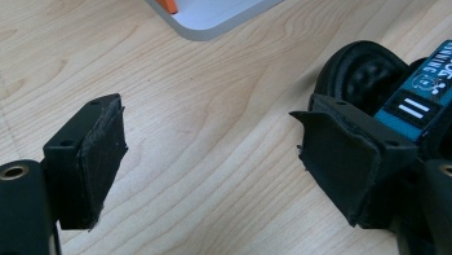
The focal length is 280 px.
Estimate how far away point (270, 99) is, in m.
0.20
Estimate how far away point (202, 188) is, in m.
0.17
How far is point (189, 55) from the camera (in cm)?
21.9
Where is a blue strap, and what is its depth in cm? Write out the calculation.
Pixel: (416, 105)
Opposite edges: (414, 73), (448, 104)
Apparent span = √((448 - 414)² + (104 - 73)²) = 46 px
Real span ≈ 2.0 cm
Depth = focal length × real span / apparent span = 280 × 2.0 / 46 = 12.2 cm
